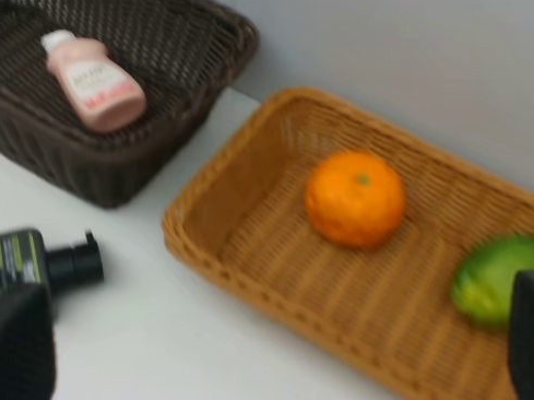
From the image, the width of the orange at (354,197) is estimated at 0.074 m.
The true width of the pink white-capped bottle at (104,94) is 0.045 m.
